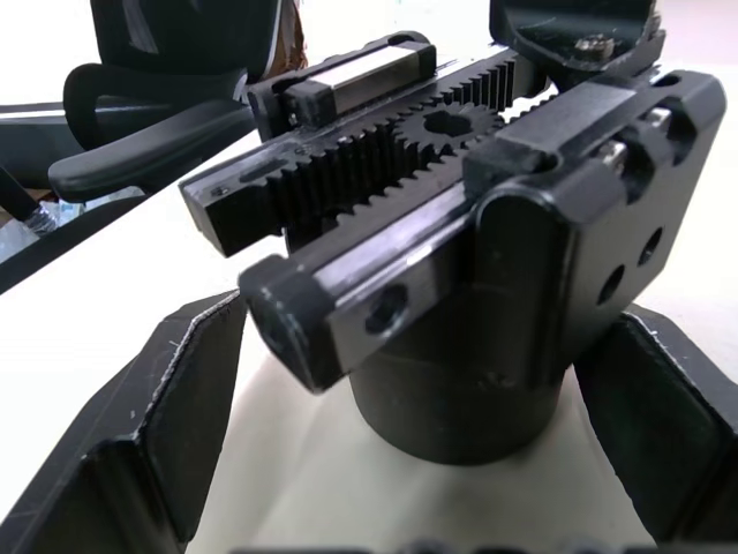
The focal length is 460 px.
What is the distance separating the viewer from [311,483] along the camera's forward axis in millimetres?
92

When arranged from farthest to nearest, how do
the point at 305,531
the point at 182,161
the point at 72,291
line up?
the point at 182,161 > the point at 72,291 > the point at 305,531

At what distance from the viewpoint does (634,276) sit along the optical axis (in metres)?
0.066

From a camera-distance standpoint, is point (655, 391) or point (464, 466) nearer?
point (655, 391)

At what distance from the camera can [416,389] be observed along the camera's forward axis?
84 millimetres

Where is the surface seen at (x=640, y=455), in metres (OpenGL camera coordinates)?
(0.042, -0.028, -0.070)

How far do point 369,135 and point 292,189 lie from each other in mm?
14

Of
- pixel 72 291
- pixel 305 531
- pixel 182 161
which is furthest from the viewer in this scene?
pixel 182 161

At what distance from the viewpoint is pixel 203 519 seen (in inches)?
3.41

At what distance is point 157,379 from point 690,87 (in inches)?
3.40

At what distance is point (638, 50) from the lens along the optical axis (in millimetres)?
72

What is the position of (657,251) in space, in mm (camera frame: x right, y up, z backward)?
(43, 4, -68)

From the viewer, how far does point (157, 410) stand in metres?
0.059

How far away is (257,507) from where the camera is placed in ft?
0.290

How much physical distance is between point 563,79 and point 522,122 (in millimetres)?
24

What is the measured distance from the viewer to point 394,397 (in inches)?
3.48

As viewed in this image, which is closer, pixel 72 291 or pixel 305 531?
pixel 305 531

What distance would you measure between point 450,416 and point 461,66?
2.50 inches

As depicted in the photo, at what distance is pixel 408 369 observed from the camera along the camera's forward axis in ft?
0.266

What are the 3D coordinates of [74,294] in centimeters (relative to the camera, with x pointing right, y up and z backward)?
(-10.1, -0.7, -15.3)

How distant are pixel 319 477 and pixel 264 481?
0.011 metres

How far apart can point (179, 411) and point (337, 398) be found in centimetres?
4.8

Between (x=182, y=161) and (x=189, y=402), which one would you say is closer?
(x=189, y=402)
